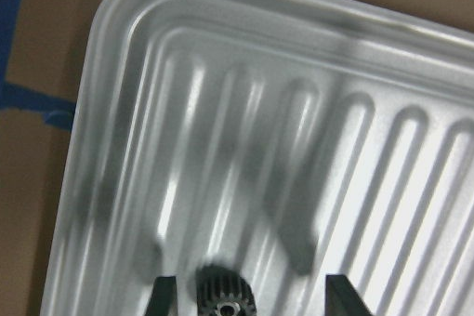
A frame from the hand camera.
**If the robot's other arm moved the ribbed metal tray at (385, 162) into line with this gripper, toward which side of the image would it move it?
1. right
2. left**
2

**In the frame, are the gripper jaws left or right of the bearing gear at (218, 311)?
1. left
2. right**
2

